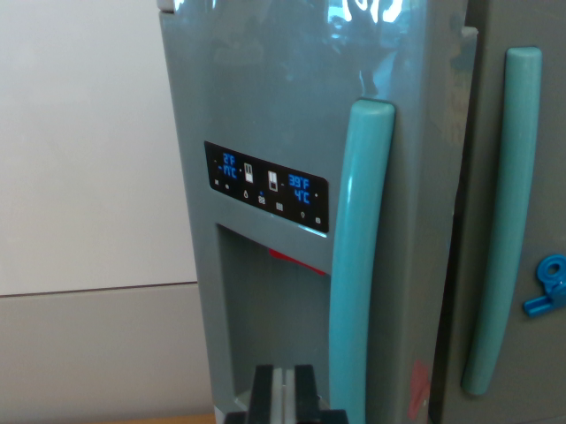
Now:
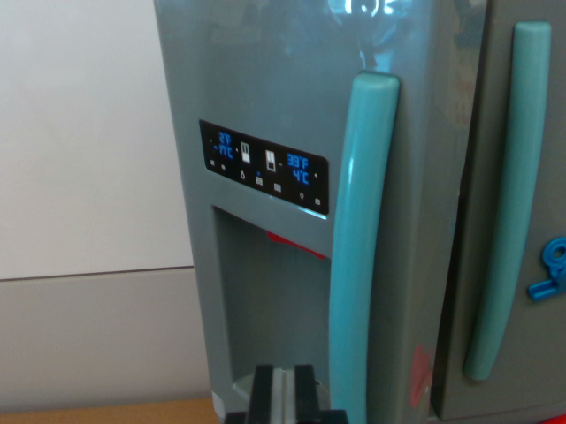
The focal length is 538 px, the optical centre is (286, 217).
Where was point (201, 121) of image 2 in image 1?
[206, 142]
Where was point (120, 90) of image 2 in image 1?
[125, 109]
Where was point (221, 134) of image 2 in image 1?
[225, 155]
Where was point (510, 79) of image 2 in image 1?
[503, 102]
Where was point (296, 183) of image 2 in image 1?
[297, 202]
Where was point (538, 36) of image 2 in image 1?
[529, 61]
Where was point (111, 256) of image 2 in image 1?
[114, 272]
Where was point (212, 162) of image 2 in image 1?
[216, 182]
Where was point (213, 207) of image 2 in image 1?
[217, 225]
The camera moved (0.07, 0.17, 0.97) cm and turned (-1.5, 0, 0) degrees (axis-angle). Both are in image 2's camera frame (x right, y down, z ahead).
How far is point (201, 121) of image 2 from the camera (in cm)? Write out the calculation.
Same point in image 1: (206, 142)
Lens distortion: small
With the camera's turn undone = (206, 142) rotated by (1.5, 0, 0) degrees = (206, 128)
Shift in y = 128 - 121 = 7 px, too small to triangulate
Depth by eye ≈ 28.3 cm
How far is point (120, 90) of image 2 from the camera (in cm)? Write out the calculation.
Same point in image 1: (125, 109)
Lens distortion: small
With the camera's turn undone = (125, 109) rotated by (1.5, 0, 0) degrees = (124, 94)
Shift in x = 124 - 120 = 4 px, too small to triangulate
Depth by eye ≈ 58.3 cm
